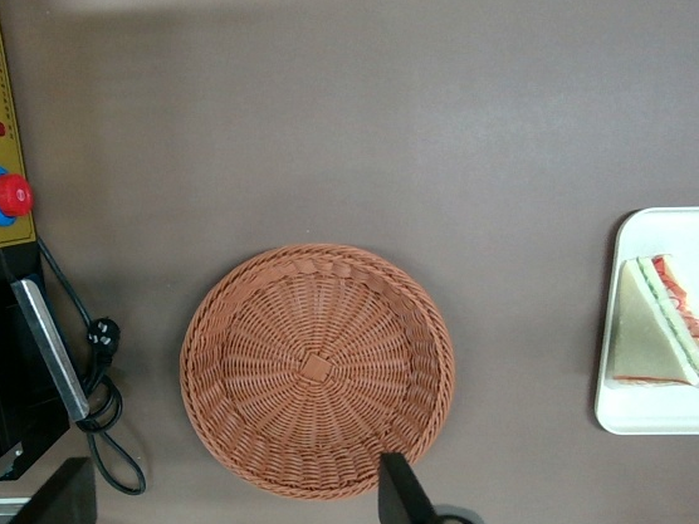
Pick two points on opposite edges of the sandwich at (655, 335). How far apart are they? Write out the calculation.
Physical size ≈ 14.0 cm
Opposite edges: (654, 384), (657, 257)
Apparent size = √((657 − 654)² + (384 − 257)²) = 127 px
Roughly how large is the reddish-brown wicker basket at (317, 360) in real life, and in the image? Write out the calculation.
Physical size ≈ 28.8 cm
Opposite edges: (181, 371), (453, 371)
Apparent size = 453 − 181 = 272 px
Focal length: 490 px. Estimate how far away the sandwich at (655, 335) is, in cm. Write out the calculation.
Depth = focal length × physical size ÷ apparent size = 490 × 14.0 ÷ 127 = 54.0 cm
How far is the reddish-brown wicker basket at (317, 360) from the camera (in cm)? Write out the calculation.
Depth = focal length × physical size ÷ apparent size = 490 × 28.8 ÷ 272 = 51.9 cm
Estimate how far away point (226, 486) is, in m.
0.615
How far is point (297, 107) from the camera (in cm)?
51.0
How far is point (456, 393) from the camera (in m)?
0.578
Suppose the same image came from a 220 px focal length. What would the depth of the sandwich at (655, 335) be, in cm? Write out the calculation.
Depth = focal length × physical size ÷ apparent size = 220 × 14.0 ÷ 127 = 24.3 cm
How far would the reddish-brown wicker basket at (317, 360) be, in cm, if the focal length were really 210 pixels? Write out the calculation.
Depth = focal length × physical size ÷ apparent size = 210 × 28.8 ÷ 272 = 22.2 cm
